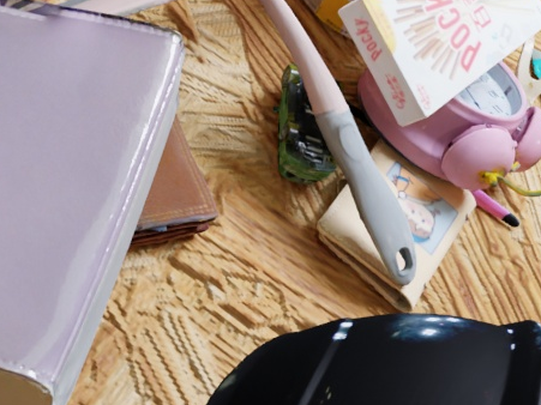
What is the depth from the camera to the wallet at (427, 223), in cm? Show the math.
Opposite edges: (463, 190), (394, 306)
Physical span across the view ~ 9.0 cm
Span in the image = sqrt((463 - 394)**2 + (306 - 190)**2) = 135 px
Focal length ~ 1100 px
Depth = focal length * physical span / span in the image = 1100 * 9.0 / 135 = 73.3 cm
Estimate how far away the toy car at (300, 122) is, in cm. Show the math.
Opposite edges: (284, 69), (327, 177)
Physical span across the view ~ 7.8 cm
Span in the image = sqrt((327 - 284)**2 + (177 - 69)**2) = 116 px
Depth = focal length * physical span / span in the image = 1100 * 7.8 / 116 = 74.0 cm
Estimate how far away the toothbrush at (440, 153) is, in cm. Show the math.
Opposite edges: (367, 69), (521, 169)
Physical span across the view ~ 13.1 cm
Span in the image = sqrt((521 - 367)**2 + (169 - 69)**2) = 184 px
Depth = focal length * physical span / span in the image = 1100 * 13.1 / 184 = 78.3 cm
